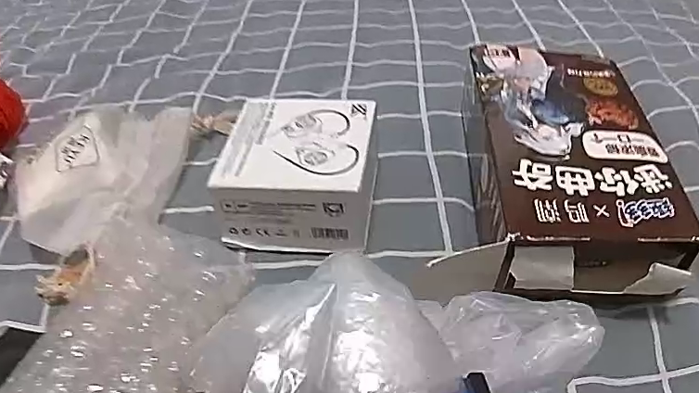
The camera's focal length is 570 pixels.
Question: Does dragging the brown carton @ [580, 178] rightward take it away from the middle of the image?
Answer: yes

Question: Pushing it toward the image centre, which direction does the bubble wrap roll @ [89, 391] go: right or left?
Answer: right

